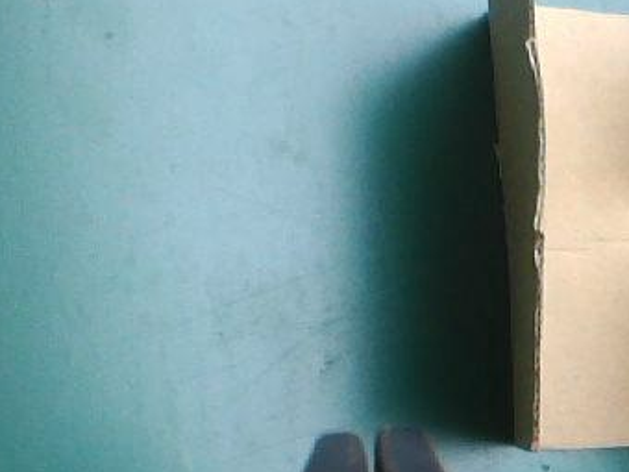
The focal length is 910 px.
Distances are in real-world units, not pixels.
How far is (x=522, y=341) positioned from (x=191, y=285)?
117mm

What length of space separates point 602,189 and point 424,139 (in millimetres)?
76

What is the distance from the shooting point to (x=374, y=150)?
343 millimetres

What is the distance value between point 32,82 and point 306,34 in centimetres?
10.0

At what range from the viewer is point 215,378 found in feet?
1.02

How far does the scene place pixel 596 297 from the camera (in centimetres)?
35.0

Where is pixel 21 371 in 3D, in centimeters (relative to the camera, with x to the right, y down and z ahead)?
(-9.3, 4.3, 29.5)

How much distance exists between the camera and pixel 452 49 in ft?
1.18

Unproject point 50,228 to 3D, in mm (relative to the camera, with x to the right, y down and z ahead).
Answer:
(-87, -2, 308)

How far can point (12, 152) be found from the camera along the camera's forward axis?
310 millimetres

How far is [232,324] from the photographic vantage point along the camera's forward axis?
1.036 feet

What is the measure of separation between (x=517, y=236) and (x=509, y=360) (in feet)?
0.16

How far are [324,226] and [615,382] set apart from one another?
126mm

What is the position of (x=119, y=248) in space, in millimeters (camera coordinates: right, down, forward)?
(-65, 4, 312)

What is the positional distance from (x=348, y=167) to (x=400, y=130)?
26 millimetres

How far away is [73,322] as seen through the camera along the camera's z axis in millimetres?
302

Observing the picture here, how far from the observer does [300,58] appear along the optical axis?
345mm

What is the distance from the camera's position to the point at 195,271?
0.32 m
